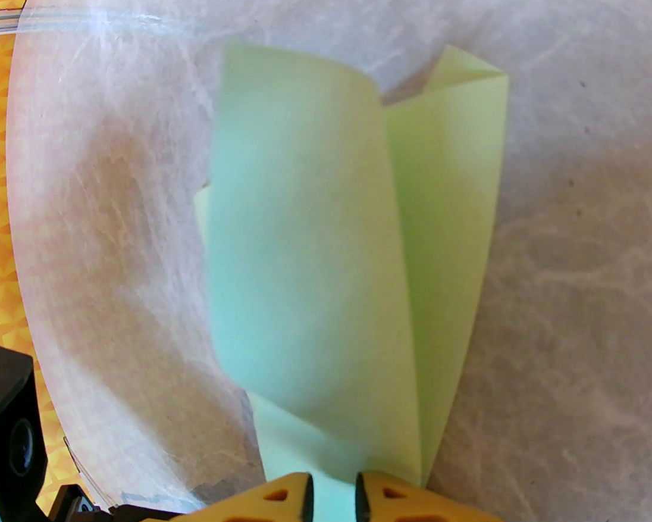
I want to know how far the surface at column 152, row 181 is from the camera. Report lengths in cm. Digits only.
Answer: 12.4
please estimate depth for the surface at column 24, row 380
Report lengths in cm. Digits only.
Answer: 8.4
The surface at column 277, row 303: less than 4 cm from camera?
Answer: No
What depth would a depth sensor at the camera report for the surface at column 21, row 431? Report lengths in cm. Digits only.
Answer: 7.9
